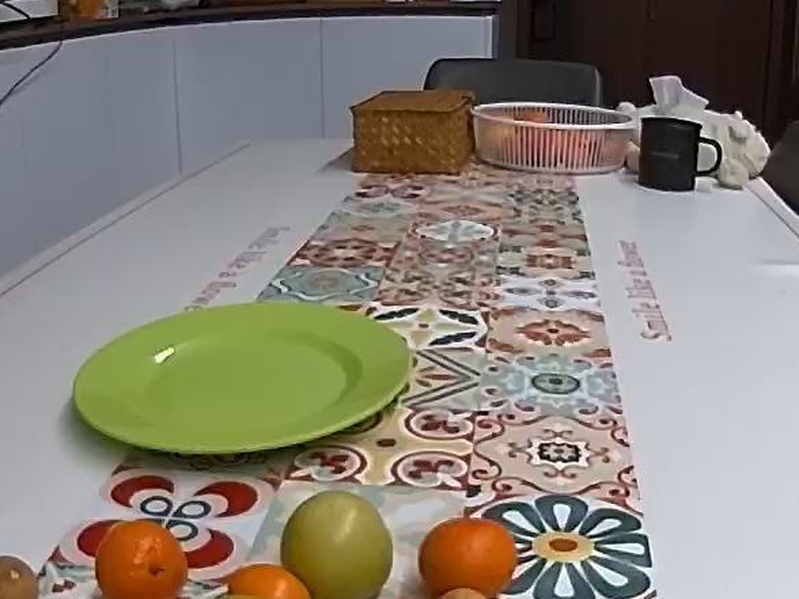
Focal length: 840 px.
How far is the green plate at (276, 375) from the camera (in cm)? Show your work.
True span ≈ 21.5 cm
Edge pixels: (74, 395), (410, 361)
Span in pixels = √((410 − 74)² + (395 − 361)²) = 338 px
Depth = focal length × true span / span in pixels = 840 × 21.5 / 338 = 53.4 cm
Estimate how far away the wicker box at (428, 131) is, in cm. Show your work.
True span ≈ 16.6 cm
Edge pixels: (353, 131), (470, 131)
Span in pixels = 470 − 353 = 117 px
Depth = focal length × true span / span in pixels = 840 × 16.6 / 117 = 119.2 cm
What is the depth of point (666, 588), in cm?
36.2
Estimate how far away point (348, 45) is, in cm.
210.9
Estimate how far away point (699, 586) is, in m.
0.36
